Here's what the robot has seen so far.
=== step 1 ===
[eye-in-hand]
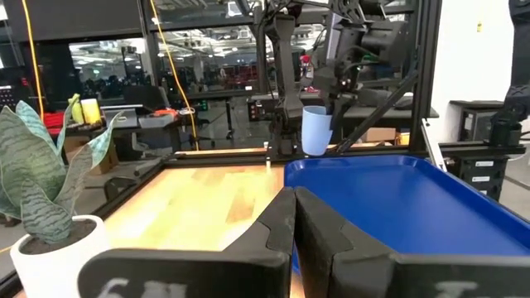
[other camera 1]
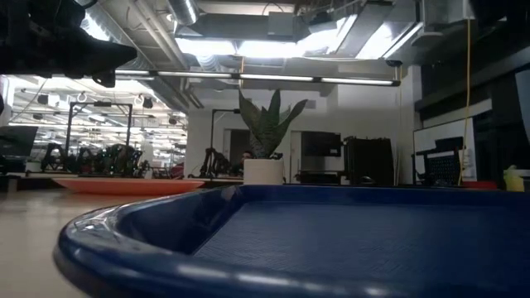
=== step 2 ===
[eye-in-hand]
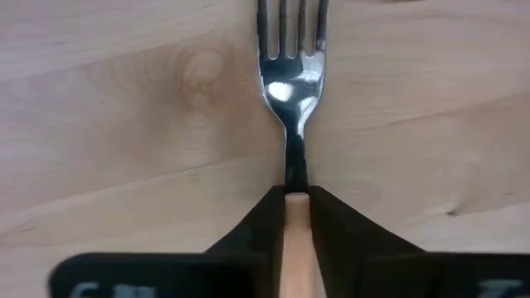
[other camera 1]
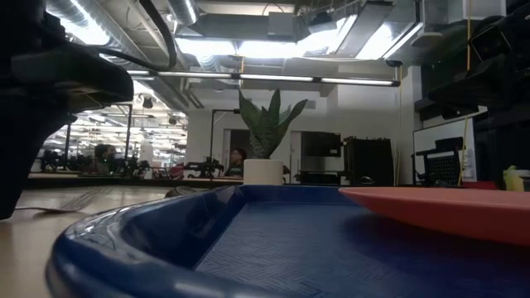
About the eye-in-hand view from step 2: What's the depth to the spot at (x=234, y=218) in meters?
about 0.12 m
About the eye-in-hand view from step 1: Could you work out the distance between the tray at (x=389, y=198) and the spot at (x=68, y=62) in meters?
about 3.77 m
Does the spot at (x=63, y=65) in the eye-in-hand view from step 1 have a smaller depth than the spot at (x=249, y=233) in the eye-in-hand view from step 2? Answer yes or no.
no
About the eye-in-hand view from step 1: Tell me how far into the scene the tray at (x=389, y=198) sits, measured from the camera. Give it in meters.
about 0.55 m
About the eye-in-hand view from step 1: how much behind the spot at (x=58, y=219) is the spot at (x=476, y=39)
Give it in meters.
about 2.18 m
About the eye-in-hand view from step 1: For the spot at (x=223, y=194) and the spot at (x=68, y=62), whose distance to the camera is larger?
the spot at (x=68, y=62)
